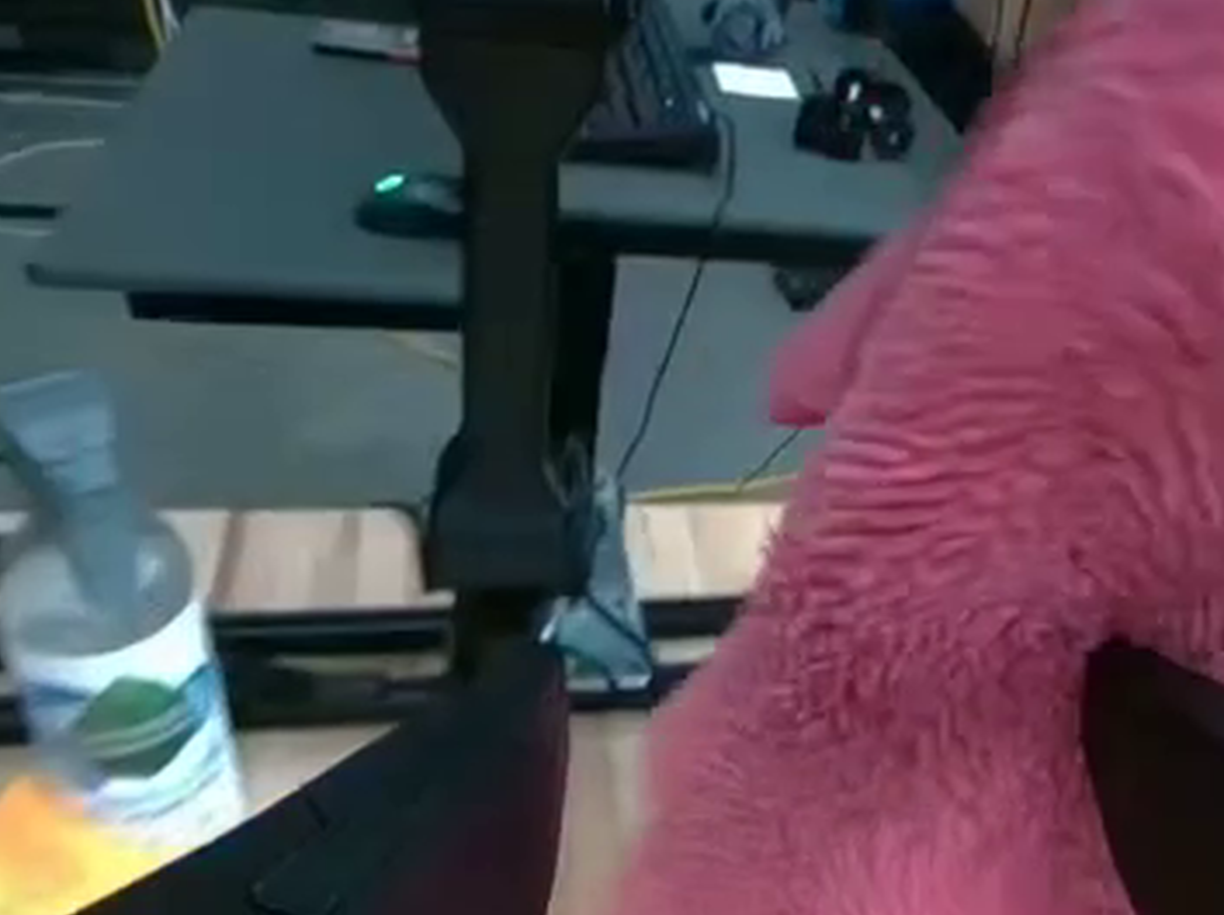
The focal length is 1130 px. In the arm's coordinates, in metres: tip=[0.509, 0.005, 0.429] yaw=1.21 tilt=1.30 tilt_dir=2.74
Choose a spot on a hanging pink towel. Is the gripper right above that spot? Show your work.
Hanging pink towel: at (1062, 469)
Going straight down, the gripper lands at: (818, 777)
Error right in the picture ≈ 0.020 m
Error up in the picture ≈ 0.016 m
Picture right, in the arm's axes = (cos(yaw), sin(yaw)) = (cos(1.21), sin(1.21)) = (0.353, 0.936)
Picture up, in the arm's axes = (-sin(yaw), cos(yaw)) = (-0.936, 0.353)
Move = error right × picture right + error up × picture up = 0.020 × (0.353, 0.936) + 0.016 × (-0.936, 0.353) = (-0.008, 0.024) m
New position = tip + move = (0.509, 0.005) + (-0.008, 0.024) = (0.501, 0.029) m
Distance to move = √((-0.008)² + 0.024²) = 0.025 m
Lined up (within 0.02 m)? 0.025 ≥ 0.02, so no
